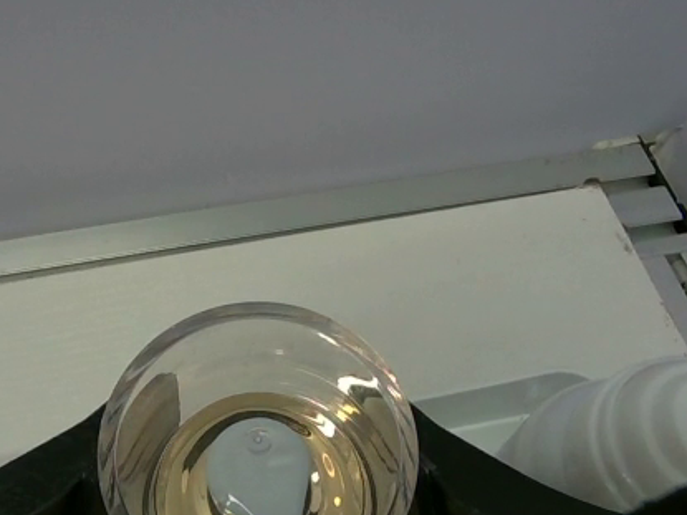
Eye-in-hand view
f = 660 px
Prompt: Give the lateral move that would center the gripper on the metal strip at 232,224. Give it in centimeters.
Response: 1.4 cm to the left.

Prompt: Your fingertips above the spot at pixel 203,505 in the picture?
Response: Yes.

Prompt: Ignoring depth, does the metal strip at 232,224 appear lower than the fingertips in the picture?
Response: No.

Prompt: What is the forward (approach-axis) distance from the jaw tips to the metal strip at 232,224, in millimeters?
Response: Roughly 157 mm.

